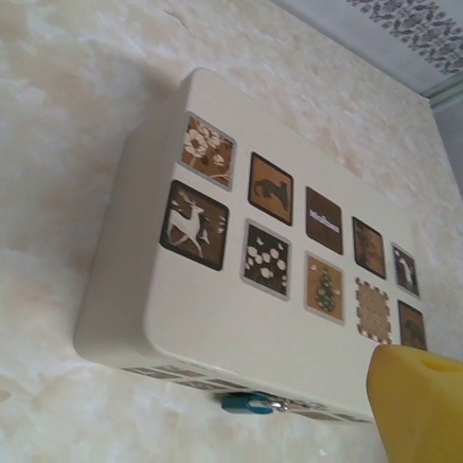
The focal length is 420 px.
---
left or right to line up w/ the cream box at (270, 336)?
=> right
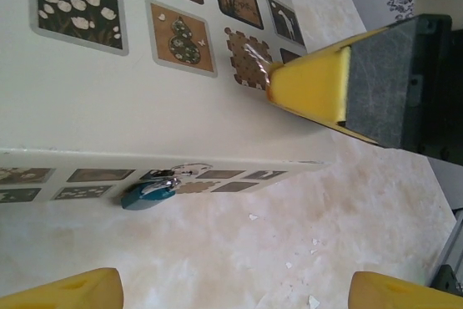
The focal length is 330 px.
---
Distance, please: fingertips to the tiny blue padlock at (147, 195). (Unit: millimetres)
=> 107
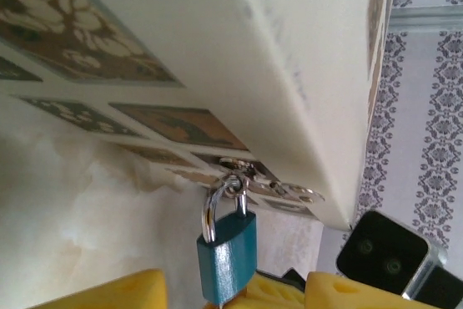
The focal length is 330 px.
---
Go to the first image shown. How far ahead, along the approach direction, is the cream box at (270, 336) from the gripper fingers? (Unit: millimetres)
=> 100
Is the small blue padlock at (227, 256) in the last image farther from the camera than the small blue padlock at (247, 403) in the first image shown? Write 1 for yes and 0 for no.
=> 0
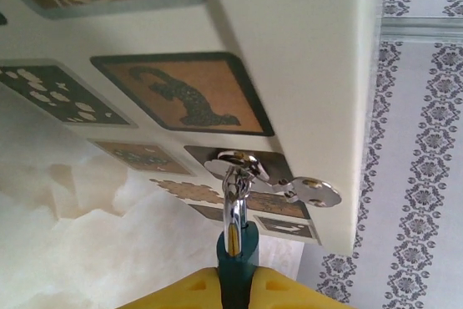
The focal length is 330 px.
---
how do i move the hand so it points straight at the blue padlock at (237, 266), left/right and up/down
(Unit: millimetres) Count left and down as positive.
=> 0, -15
